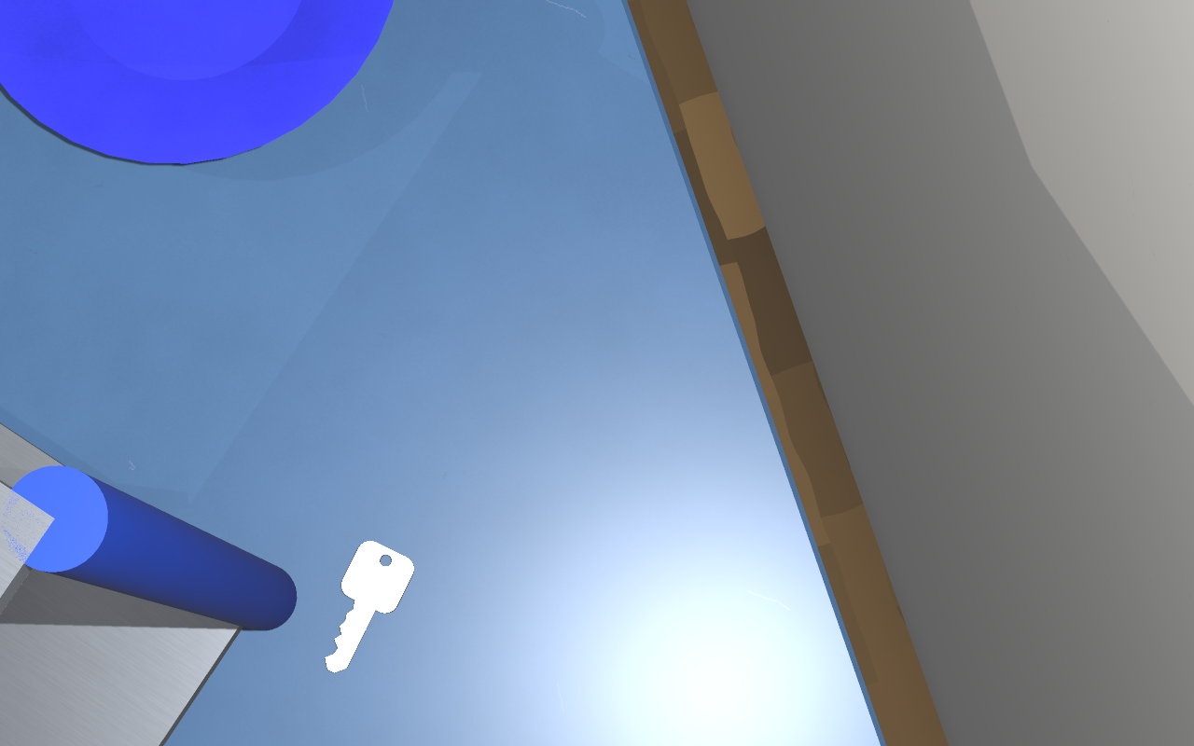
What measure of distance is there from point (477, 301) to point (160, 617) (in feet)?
0.478

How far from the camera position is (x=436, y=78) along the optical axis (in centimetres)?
77.0

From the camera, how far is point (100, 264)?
2.498 ft

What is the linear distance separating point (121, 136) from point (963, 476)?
0.596m

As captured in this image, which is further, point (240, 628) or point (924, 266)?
point (924, 266)

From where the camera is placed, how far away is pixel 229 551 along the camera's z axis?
2.046 feet

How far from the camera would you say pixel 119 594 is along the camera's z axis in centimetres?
73.6

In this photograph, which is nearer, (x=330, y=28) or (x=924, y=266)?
(x=330, y=28)

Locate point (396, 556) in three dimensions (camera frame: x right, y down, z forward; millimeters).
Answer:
(-65, 60, 742)

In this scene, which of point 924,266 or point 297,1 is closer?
point 297,1

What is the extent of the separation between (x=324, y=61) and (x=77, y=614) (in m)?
0.198

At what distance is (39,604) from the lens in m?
0.736

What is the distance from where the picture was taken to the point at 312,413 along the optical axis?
753 mm

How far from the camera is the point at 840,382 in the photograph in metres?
1.541

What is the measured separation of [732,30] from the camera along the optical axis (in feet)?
4.936

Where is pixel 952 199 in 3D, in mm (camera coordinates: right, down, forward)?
(159, -78, 1020)

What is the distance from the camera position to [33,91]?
2.469 feet

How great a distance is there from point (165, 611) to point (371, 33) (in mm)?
201

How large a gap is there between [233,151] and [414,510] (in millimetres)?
132

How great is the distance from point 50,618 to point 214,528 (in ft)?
0.194

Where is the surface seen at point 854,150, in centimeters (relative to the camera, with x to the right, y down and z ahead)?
(13.7, -11.8, 121.5)
